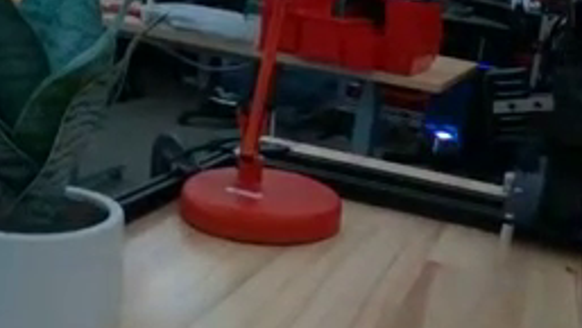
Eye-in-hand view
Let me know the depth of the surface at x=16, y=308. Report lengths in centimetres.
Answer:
45.1 cm
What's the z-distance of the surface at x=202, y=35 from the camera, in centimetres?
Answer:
228.3 cm
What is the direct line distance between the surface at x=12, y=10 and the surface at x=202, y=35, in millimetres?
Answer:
1886 mm
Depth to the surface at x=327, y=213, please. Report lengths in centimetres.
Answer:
70.2 cm
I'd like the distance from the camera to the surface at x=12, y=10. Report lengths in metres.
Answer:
0.423 m
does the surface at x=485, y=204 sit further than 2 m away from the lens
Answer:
no
